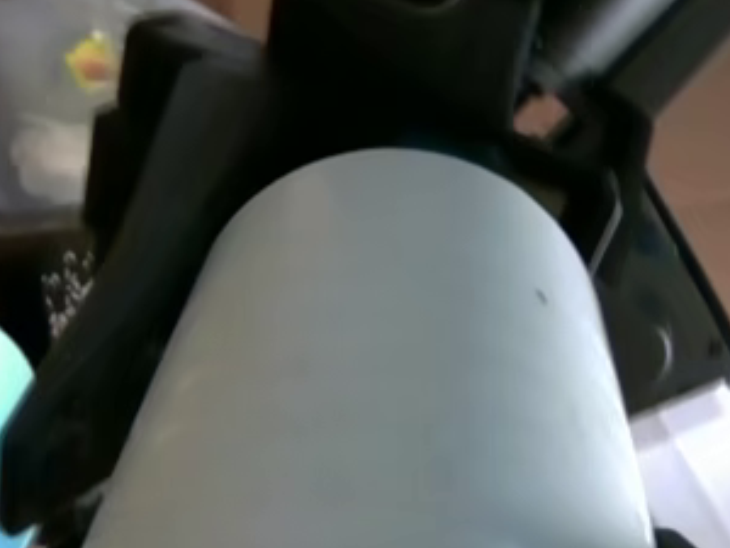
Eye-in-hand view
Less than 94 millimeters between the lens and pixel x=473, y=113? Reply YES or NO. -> NO
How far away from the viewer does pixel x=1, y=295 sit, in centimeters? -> 44.9 centimeters
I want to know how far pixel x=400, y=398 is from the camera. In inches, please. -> 3.0 inches
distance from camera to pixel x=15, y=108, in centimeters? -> 49.1 centimeters
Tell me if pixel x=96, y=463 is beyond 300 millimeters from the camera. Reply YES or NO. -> NO
